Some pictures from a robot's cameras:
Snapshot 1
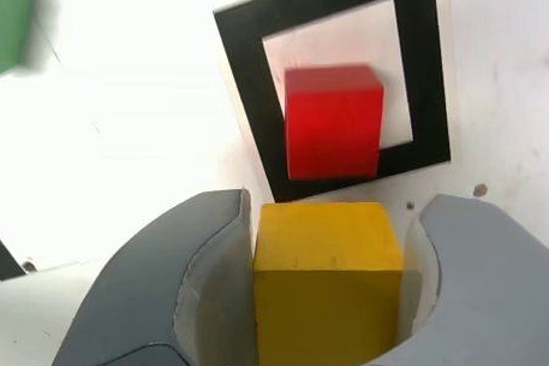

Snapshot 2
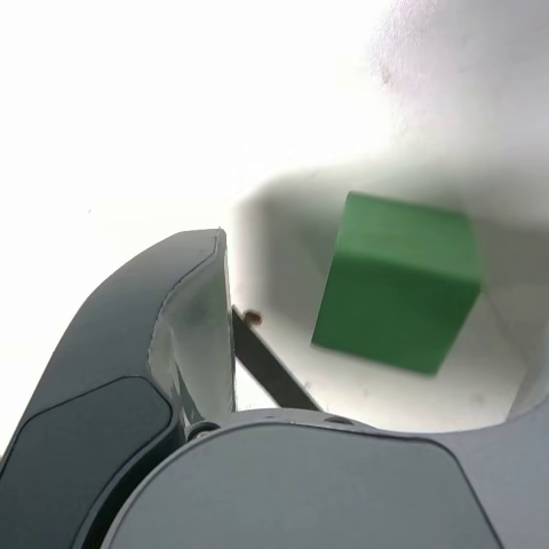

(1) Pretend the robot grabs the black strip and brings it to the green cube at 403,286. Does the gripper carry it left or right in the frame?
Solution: Right
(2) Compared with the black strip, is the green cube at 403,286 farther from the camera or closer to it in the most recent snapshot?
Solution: Closer
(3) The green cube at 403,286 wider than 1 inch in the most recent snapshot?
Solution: Yes
